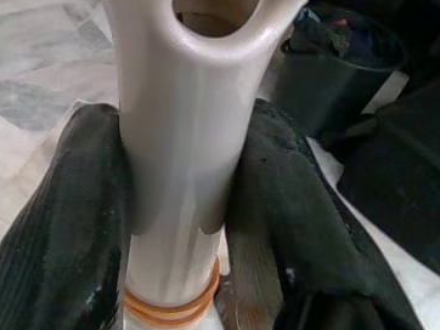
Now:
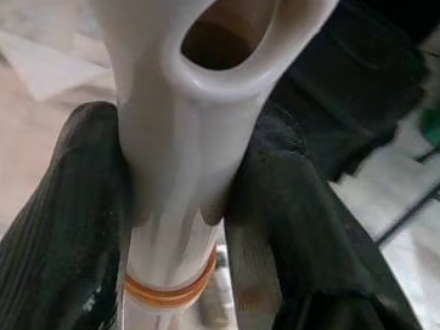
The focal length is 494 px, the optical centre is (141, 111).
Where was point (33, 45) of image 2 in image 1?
hidden
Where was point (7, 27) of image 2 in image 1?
hidden
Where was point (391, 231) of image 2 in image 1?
out of view
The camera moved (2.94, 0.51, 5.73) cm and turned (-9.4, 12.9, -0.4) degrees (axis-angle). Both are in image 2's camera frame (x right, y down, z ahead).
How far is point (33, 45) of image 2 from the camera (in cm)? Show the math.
Match in image 1: hidden, so can't triangulate
Depth ≈ 115.1 cm
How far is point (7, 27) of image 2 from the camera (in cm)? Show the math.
Match in image 1: hidden, so can't triangulate
Depth ≈ 115.9 cm
